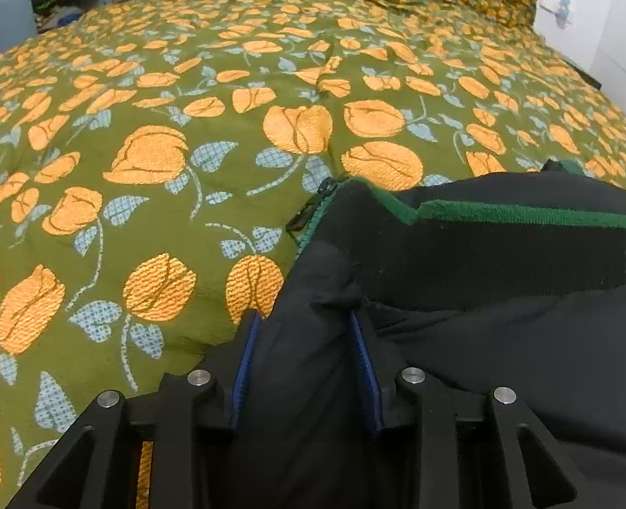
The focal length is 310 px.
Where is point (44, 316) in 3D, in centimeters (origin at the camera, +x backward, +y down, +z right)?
(-8.6, 2.6, -10.6)

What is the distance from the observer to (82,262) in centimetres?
10.2

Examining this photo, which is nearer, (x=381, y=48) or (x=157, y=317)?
(x=157, y=317)

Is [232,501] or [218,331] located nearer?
[232,501]

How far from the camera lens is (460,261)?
0.341 feet

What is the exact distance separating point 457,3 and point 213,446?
1.336 m

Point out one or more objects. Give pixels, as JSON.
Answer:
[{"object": "collar", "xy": [529, 214]}, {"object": "black jacket", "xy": [529, 335]}]

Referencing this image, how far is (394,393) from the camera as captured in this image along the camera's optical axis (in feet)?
0.238

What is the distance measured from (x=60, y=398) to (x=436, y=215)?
151 millimetres

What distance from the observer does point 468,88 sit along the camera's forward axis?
24.7 cm

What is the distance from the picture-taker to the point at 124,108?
17.1cm

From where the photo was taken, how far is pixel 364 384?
83mm

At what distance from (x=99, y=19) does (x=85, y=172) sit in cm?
82.2

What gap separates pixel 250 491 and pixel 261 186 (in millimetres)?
121

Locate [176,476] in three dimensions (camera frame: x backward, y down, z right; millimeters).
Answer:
(-44, 43, -26)

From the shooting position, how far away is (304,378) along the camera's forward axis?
0.297 feet

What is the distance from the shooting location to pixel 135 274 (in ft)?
0.340

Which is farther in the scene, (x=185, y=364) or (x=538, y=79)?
(x=538, y=79)
